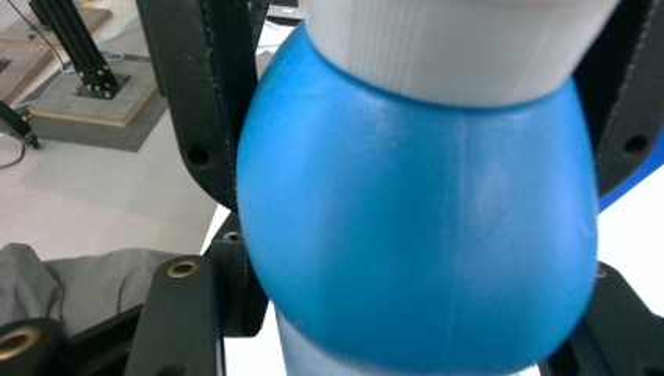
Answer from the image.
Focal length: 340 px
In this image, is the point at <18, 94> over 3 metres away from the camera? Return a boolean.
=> false
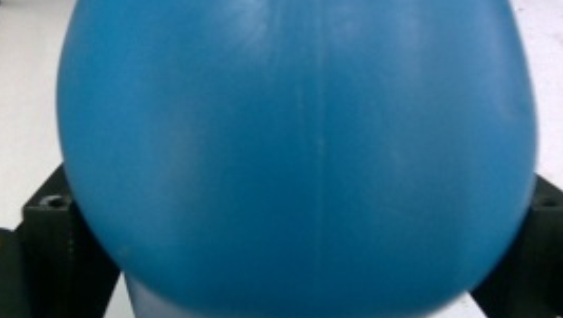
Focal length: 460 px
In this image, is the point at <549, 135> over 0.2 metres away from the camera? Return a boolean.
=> true
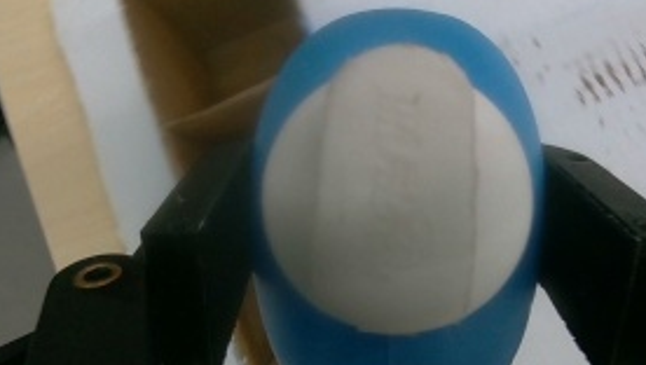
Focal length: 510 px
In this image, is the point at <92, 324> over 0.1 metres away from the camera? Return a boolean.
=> false
